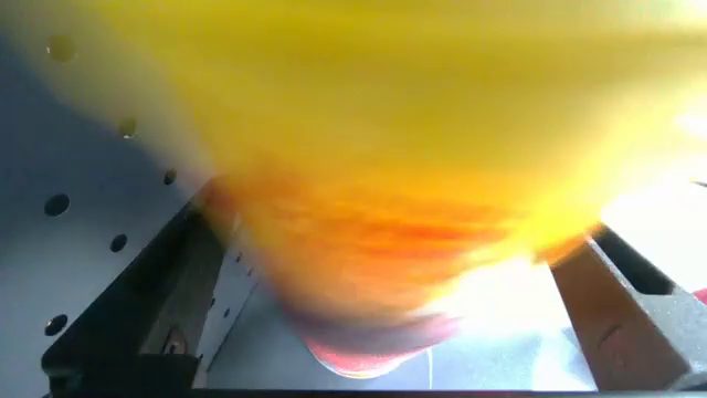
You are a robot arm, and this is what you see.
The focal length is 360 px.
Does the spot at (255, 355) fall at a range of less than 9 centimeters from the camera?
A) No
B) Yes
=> A
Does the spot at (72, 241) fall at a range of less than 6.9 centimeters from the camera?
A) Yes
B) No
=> B
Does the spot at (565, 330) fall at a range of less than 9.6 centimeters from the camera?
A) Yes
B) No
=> B
